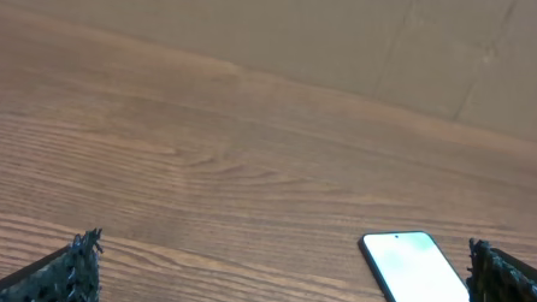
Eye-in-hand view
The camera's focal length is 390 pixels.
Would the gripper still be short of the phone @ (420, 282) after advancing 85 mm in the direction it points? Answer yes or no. yes
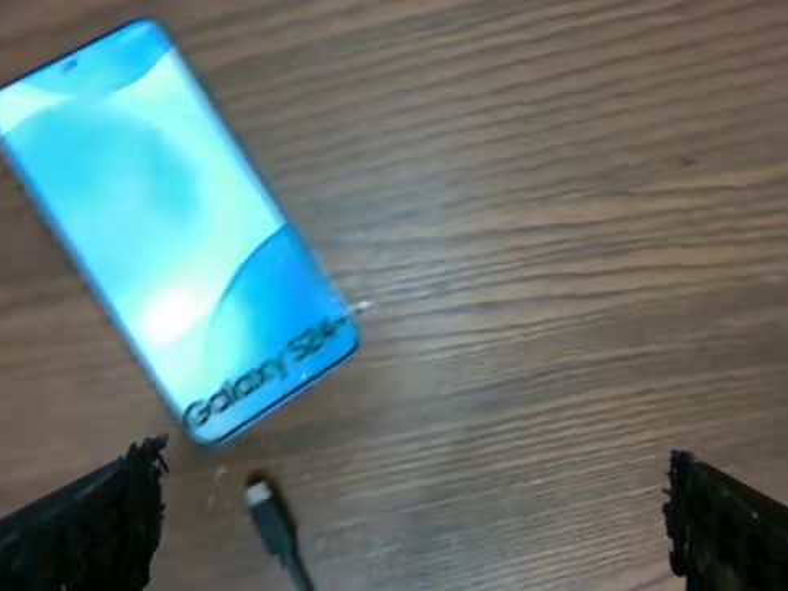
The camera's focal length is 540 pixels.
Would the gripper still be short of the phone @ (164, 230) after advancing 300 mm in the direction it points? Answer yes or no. no
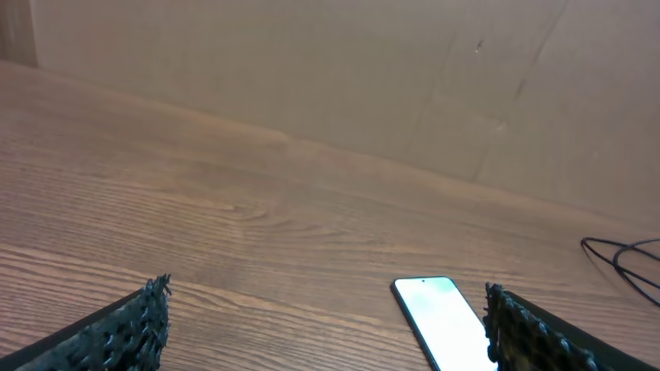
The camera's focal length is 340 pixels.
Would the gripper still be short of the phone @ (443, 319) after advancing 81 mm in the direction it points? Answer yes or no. yes
